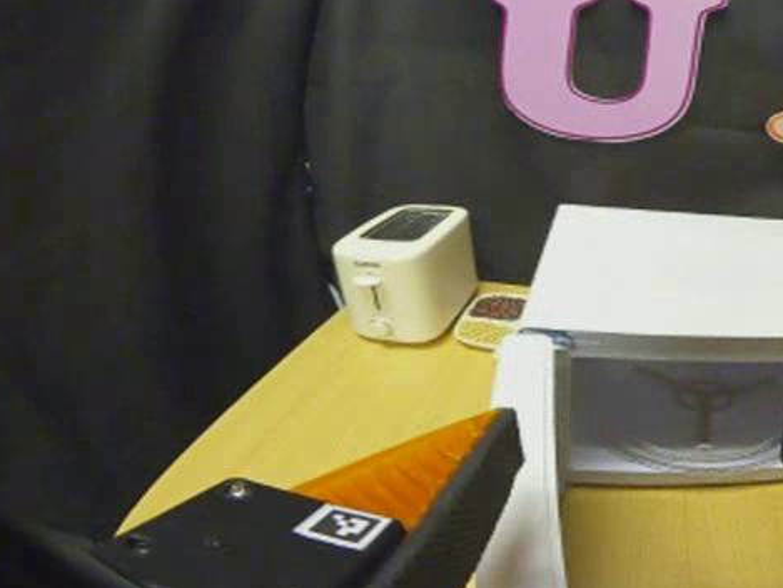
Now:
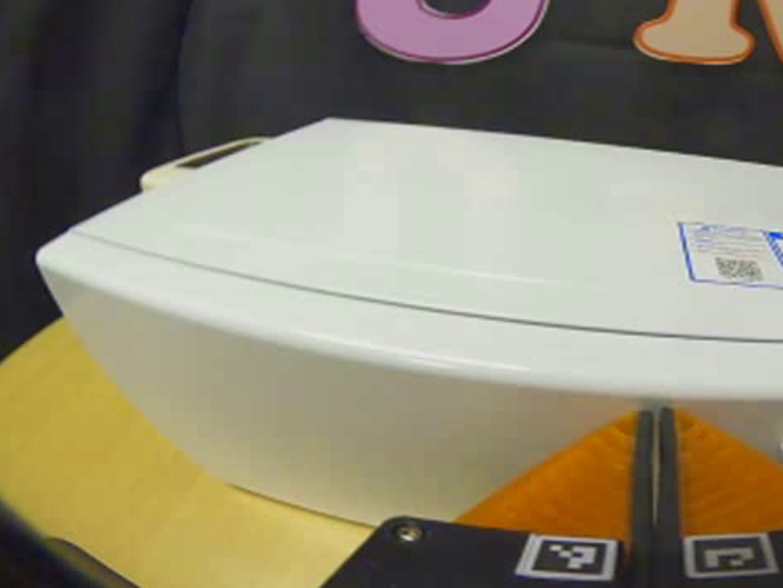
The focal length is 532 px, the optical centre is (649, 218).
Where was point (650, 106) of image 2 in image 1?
[771, 174]
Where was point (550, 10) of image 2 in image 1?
[693, 102]
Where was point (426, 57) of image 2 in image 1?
[580, 136]
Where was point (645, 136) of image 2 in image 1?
[766, 197]
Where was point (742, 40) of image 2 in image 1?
out of view
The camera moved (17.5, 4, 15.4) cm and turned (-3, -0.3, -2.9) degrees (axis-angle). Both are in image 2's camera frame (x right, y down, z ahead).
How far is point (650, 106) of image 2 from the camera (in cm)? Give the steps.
In image 1: (771, 174)
Lens distortion: too large to triangulate
Depth by eye ≈ 55.9 cm
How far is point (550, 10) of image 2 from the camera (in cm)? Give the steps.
In image 1: (693, 102)
Lens distortion: too large to triangulate
Depth by eye ≈ 52.2 cm
